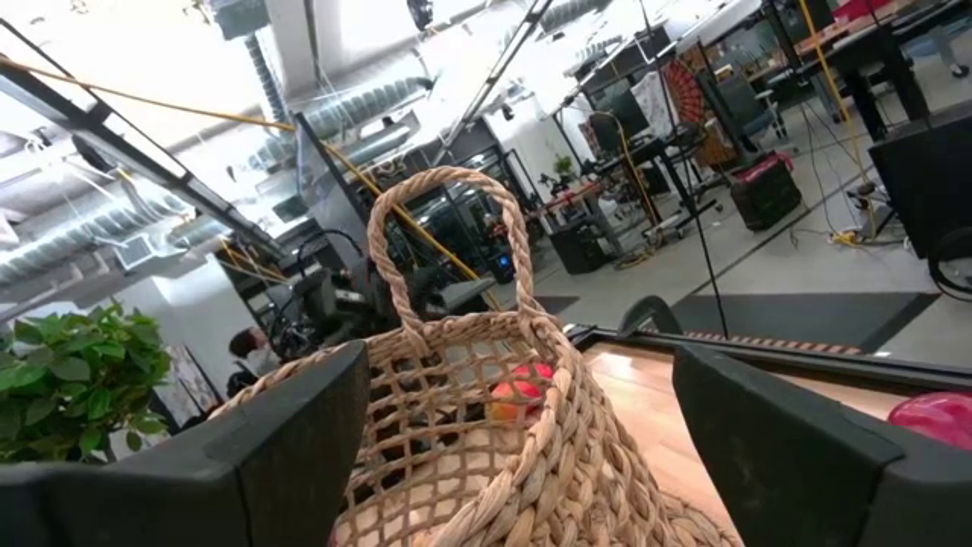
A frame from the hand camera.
Operator: Needed: the hand-frame displacement taking the fingertips to the red fruit at (933, 415).
(A) 0.259 meters to the left, 0.124 meters down, 0.147 meters forward
(B) 0.259 meters to the left, 0.124 meters up, 0.147 meters forward
(C) 0.259 meters to the right, 0.124 meters down, 0.147 meters forward
(D) 0.259 meters to the right, 0.124 meters up, 0.147 meters forward
Robot: (C) 0.259 meters to the right, 0.124 meters down, 0.147 meters forward
Operator: I need the approach-axis distance from the fingertips to the handle at (511, 213).
(A) 0.392 meters
(B) 0.201 meters
Robot: (B) 0.201 meters
Operator: gripper axis vs the handle at (511, 213): inside 0.037 meters?
(A) Yes
(B) No
Robot: (A) Yes
